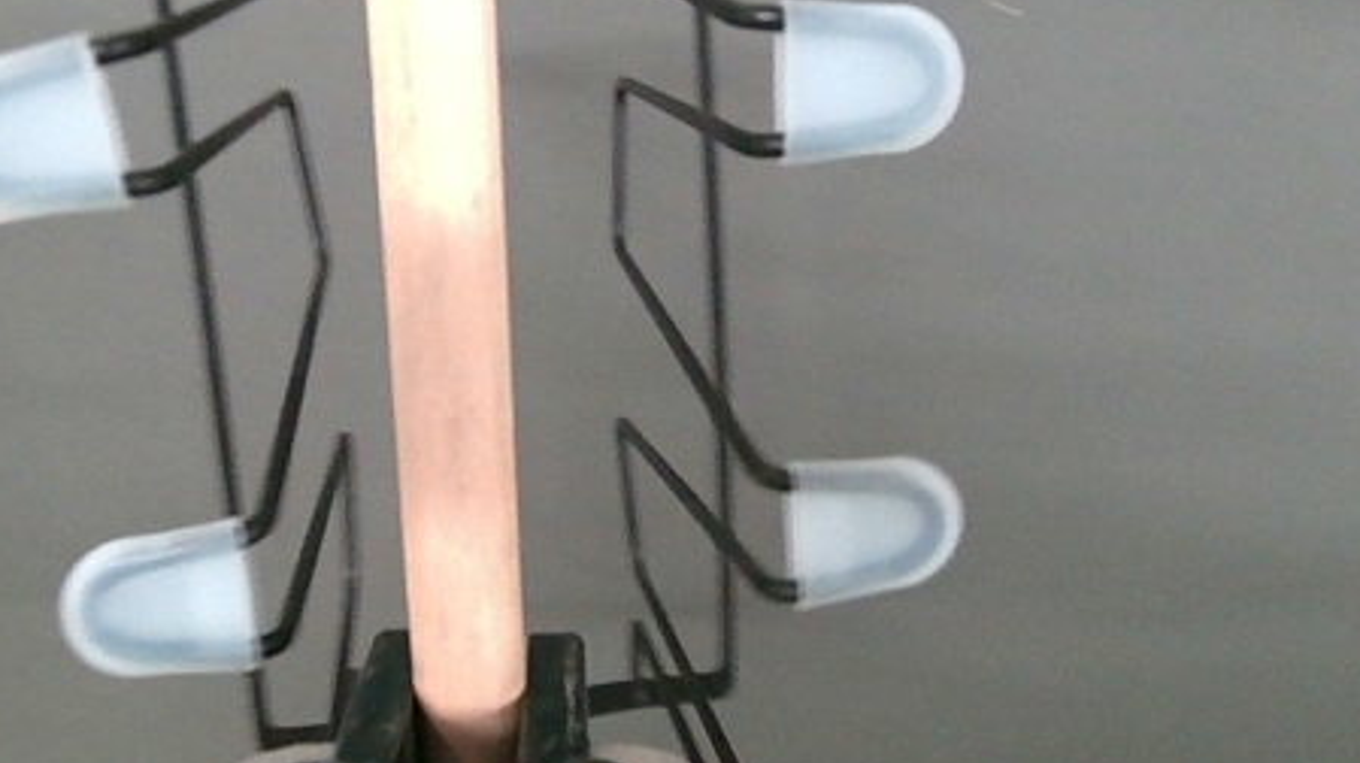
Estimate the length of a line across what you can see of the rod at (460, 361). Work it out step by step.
True size: about 1.3 cm
Endpoints: (392, 364), (510, 359)
Size in pixels = sqrt((510 - 392)^2 + (364 - 359)^2) = 118 px
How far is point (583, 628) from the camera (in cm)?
56.5
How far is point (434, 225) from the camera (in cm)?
12.1
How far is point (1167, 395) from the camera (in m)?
0.560
